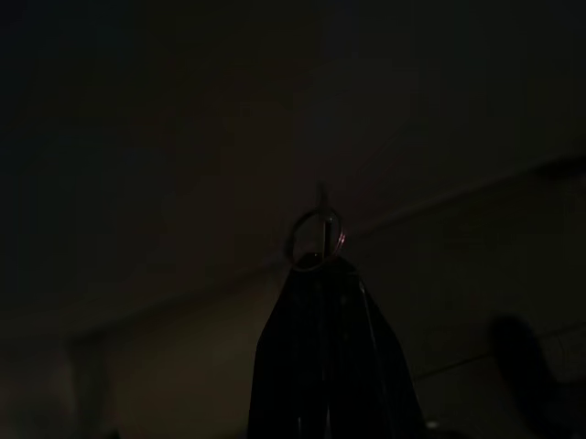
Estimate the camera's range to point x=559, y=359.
59.3 centimetres
